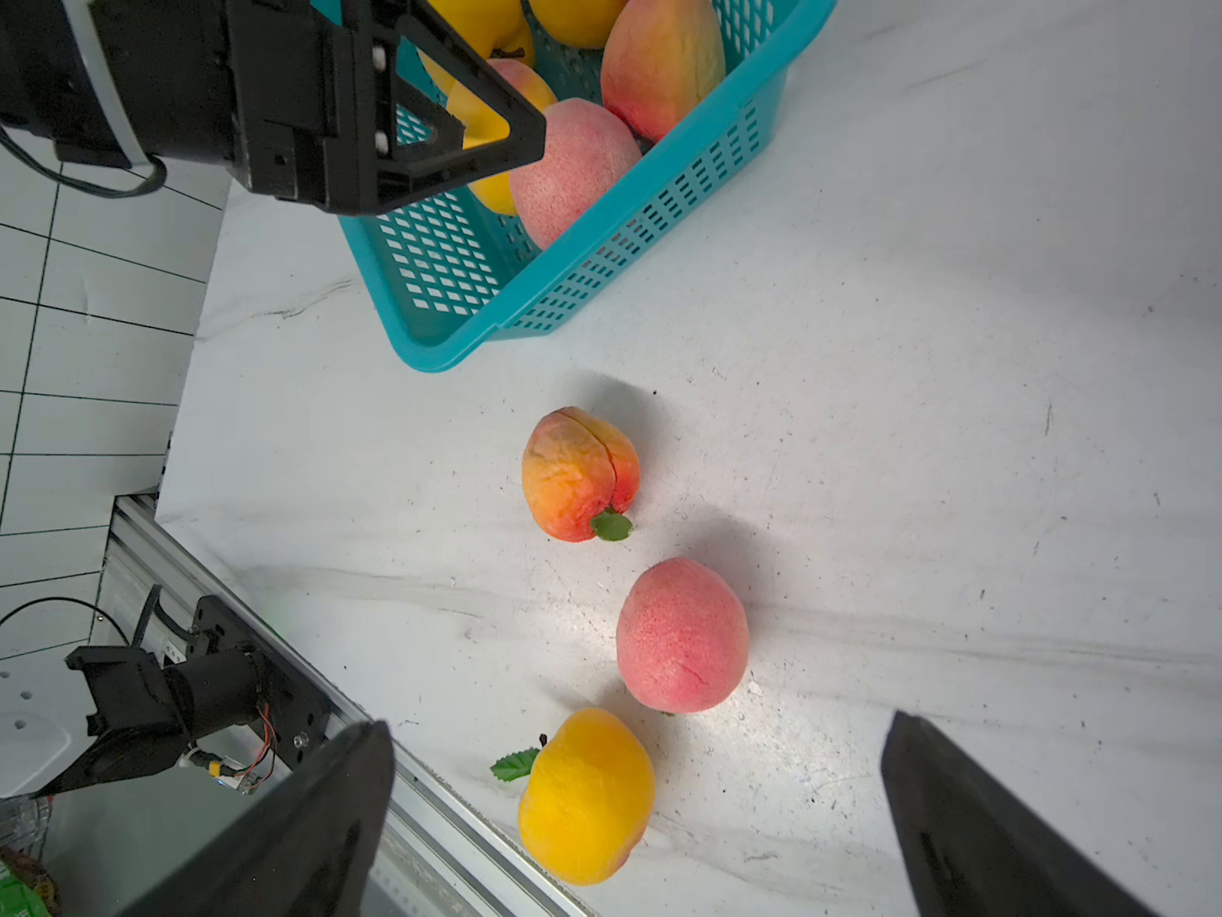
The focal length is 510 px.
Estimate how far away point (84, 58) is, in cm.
14.3
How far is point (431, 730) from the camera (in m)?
0.397
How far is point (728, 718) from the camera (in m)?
0.306
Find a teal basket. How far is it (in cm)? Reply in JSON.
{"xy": [461, 278], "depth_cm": 33.7}
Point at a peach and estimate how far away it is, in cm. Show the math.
Pixel: (680, 625)
Edge pixels: (616, 635), (748, 635)
Apparent size = 748 - 616 = 132 px
Real size ≈ 6.8 cm
Distance = focal length * real size / apparent size = 510 * 6.8 / 132 = 26.3 cm
